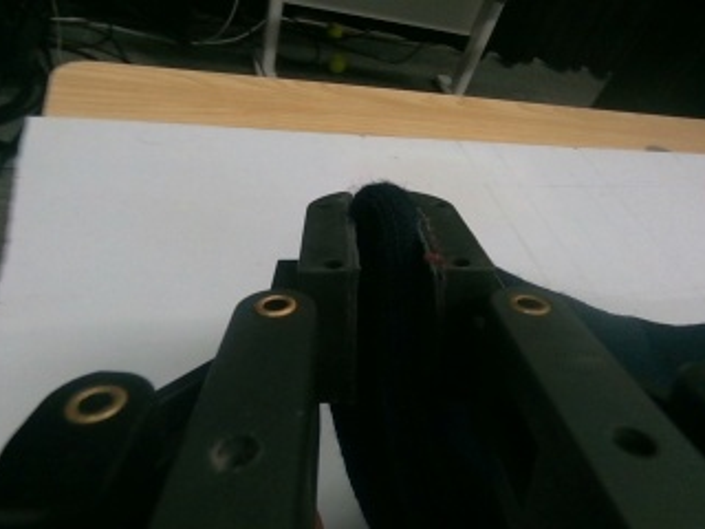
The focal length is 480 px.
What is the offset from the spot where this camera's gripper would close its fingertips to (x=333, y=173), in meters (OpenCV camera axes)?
(-0.016, -0.053, 0.194)

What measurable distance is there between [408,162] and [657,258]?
189 mm

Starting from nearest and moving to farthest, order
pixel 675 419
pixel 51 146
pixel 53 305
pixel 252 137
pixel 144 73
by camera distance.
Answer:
pixel 675 419, pixel 53 305, pixel 51 146, pixel 252 137, pixel 144 73

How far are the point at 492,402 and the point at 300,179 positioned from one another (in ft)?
0.759

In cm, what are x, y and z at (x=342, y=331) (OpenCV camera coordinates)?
(-0.2, 1.2, 8.4)

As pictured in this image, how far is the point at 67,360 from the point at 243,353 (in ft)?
0.508

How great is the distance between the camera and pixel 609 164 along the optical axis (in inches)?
16.13

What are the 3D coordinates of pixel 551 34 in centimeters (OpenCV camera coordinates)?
(93.8, -108.5, 224.2)

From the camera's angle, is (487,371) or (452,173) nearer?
(487,371)

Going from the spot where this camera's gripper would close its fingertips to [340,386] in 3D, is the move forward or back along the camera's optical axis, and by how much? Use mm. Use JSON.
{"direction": "back", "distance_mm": 22}

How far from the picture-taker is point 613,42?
236.2 cm

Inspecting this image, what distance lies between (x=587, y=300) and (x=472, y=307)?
23.6cm

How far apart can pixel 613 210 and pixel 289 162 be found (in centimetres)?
24.7

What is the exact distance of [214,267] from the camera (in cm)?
23.1

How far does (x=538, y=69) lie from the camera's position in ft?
7.810

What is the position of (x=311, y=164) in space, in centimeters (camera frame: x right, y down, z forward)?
(-2.6, -6.3, 30.2)

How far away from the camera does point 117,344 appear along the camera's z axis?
19.4 cm

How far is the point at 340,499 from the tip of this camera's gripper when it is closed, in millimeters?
116

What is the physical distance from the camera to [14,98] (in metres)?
1.266

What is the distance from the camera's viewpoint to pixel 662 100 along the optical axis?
52.26 inches

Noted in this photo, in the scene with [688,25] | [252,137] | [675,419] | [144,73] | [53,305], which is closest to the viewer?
[675,419]

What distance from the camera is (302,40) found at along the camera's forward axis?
1.846m

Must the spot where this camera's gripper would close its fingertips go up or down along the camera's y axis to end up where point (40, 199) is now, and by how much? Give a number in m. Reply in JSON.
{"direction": "up", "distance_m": 0.027}

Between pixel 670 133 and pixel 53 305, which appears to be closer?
pixel 53 305

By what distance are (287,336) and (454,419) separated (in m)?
0.037

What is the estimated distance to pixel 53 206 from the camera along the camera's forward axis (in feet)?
0.754

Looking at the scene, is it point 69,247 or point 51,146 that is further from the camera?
point 51,146
